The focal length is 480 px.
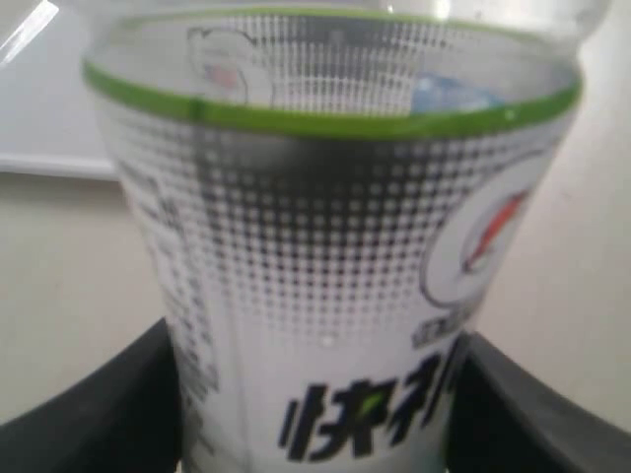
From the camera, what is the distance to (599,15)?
0.339 m

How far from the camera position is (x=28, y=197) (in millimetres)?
259

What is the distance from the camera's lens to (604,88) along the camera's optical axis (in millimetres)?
290

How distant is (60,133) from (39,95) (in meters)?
0.044

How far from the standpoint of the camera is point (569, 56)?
1.012ft

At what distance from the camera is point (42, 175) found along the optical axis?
26.8cm

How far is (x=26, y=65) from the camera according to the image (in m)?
0.328

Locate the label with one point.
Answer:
(335, 247)

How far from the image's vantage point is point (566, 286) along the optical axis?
0.691 ft

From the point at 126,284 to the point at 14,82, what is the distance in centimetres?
18.6

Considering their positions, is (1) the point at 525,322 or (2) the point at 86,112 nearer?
(1) the point at 525,322

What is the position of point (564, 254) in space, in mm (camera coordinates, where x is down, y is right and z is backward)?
(18, 113, -220)

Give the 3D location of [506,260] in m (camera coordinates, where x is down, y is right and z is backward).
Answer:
(0.021, 0.087, -0.220)

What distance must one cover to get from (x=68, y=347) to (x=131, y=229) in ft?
0.203

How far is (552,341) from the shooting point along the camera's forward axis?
19.6cm

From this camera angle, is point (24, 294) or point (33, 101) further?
point (33, 101)

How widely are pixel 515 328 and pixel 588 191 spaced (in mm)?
90

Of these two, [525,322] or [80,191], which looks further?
[80,191]
